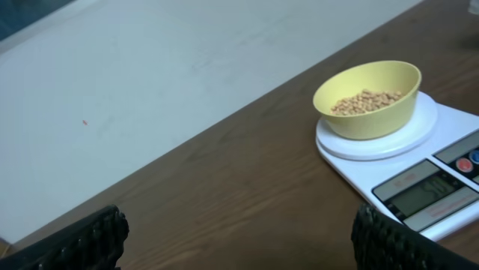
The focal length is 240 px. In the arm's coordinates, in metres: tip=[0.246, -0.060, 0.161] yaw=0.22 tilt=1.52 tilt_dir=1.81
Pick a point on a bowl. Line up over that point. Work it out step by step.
Bowl: pixel (390, 76)
Spot straight below the gripper: below the picture
Error right in the picture: about 0.168 m
Error up in the picture: about 0.240 m
Picture right, in the arm's axes = (cos(yaw), sin(yaw)) = (cos(0.22), sin(0.22)) = (0.976, 0.218)
Picture up, in the arm's axes = (-sin(yaw), cos(yaw)) = (-0.218, 0.976)
Move = error right * picture right + error up * picture up = 0.168 * (0.976, 0.218) + 0.240 * (-0.218, 0.976) = (0.112, 0.271) m
New position = tip + move = (0.246, -0.060) + (0.112, 0.271) = (0.358, 0.211) m
Length of the move = sqrt(0.112^2 + 0.271^2) = 0.293 m
Lined up before moving (within 0.02 m)? 0.293 >= 0.02, so no
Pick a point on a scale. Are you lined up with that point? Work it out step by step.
Scale: pixel (409, 169)
Spot straight below the gripper: below the picture
Error right in the picture: about 0.125 m
Error up in the picture: about 0.135 m
Picture right, in the arm's axes = (cos(yaw), sin(yaw)) = (cos(0.22), sin(0.22)) = (0.976, 0.218)
Picture up, in the arm's axes = (-sin(yaw), cos(yaw)) = (-0.218, 0.976)
Move = error right * picture right + error up * picture up = 0.125 * (0.976, 0.218) + 0.135 * (-0.218, 0.976) = (0.093, 0.159) m
New position = tip + move = (0.246, -0.060) + (0.093, 0.159) = (0.339, 0.099) m
Length of the move = sqrt(0.093^2 + 0.159^2) = 0.184 m
Lined up (within 0.02 m)? 0.184 >= 0.02, so no
